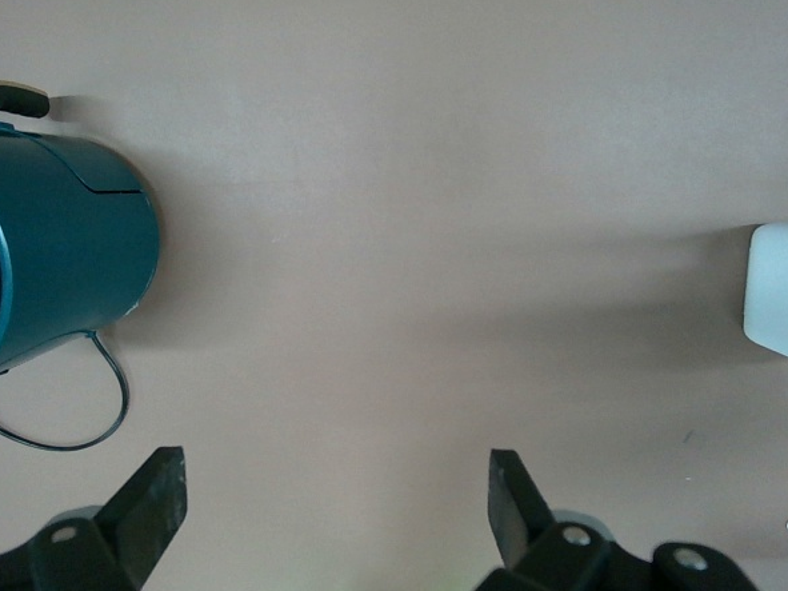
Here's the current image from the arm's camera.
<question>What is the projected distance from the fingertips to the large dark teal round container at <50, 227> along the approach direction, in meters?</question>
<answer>Approximately 0.255 m</answer>
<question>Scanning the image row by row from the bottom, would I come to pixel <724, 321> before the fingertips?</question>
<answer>No</answer>
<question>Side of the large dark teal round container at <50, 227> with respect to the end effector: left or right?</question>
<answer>Left</answer>
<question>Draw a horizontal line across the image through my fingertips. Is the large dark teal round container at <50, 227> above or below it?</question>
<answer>Above</answer>
